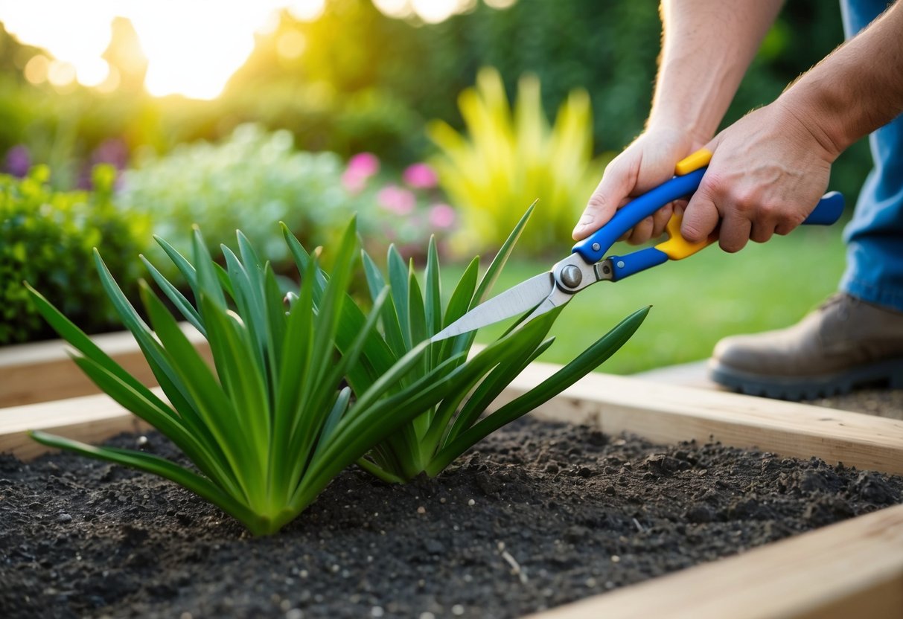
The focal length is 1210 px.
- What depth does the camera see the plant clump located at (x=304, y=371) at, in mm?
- 676 millimetres.
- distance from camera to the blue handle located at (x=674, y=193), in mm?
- 831 millimetres.
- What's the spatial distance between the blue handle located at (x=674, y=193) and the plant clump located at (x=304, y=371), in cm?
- 30.5 centimetres.
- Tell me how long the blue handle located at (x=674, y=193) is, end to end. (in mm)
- 189 millimetres.
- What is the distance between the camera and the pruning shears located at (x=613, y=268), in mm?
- 808 millimetres.
